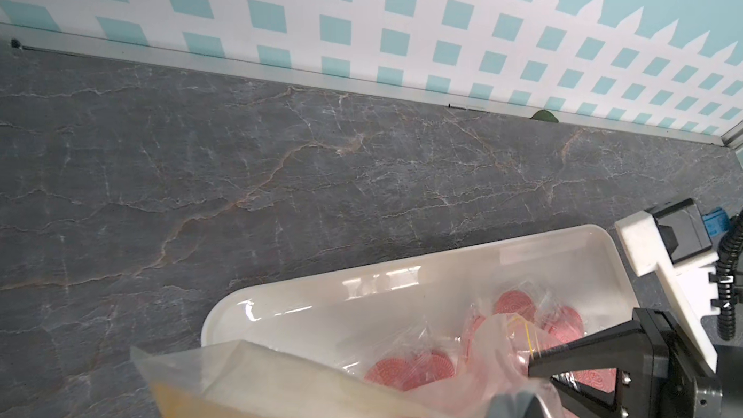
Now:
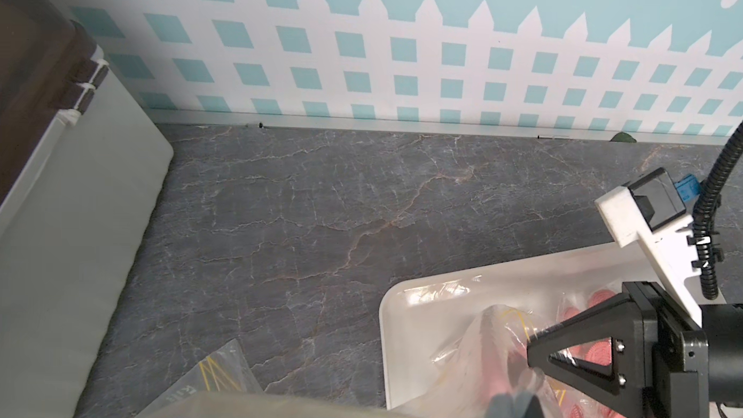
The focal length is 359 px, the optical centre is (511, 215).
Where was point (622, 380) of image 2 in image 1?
moved
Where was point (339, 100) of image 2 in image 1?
[161, 23]
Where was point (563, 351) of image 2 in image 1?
moved
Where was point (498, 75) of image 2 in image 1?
[398, 21]
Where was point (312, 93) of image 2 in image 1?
[111, 6]
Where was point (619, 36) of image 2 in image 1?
out of view
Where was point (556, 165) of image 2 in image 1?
[467, 141]
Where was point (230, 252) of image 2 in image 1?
out of view
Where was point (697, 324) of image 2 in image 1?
moved
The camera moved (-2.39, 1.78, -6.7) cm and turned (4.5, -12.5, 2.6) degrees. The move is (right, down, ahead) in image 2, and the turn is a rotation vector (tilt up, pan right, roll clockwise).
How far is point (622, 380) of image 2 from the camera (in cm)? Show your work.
Match in image 1: it moved, so can't triangulate
Estimated depth ~ 23.2 cm
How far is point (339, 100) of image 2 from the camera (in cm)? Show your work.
Match in image 1: (161, 23)
Lens distortion: small, but non-square pixels can throw off triangulation
Estimated depth ~ 48.1 cm
